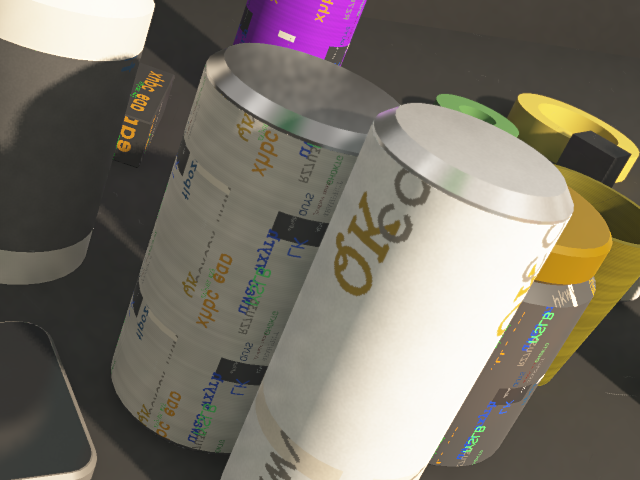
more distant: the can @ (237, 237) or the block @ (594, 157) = block
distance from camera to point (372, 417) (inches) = 8.4
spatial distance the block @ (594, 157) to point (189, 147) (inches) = 18.6
